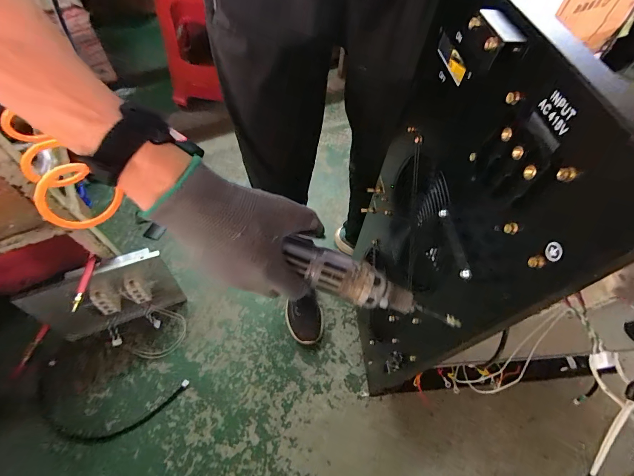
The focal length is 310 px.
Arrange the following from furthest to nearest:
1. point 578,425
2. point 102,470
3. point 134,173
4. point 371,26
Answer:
point 578,425
point 102,470
point 371,26
point 134,173

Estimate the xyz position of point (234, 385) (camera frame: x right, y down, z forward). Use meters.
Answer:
(-0.226, 0.402, 0.859)

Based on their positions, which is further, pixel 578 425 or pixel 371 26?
pixel 578 425

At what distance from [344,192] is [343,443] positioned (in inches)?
34.93

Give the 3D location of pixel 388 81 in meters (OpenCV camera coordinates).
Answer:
(0.112, -0.244, 0.492)

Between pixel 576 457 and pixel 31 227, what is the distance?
4.726 feet

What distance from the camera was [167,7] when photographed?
1.24 metres

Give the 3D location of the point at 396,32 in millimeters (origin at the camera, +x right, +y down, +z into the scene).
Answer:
(109, -282, 431)

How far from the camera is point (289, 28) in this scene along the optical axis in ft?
1.35

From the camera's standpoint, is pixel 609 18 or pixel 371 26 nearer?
pixel 371 26

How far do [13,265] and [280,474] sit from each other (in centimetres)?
89.8

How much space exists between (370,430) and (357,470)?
0.09 m

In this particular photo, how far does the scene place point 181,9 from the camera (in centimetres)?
128.1

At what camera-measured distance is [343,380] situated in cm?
88.2

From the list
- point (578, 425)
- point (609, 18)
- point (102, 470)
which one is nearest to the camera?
point (102, 470)

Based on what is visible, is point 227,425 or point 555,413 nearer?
point 227,425

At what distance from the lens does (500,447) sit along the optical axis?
0.89 m

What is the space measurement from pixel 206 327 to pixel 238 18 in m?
0.80

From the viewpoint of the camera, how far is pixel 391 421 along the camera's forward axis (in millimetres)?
851

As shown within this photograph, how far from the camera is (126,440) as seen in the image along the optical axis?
0.77m

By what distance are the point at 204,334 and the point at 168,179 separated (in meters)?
0.81

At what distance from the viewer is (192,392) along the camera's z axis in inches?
33.07

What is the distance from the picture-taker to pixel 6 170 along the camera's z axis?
54.9 centimetres
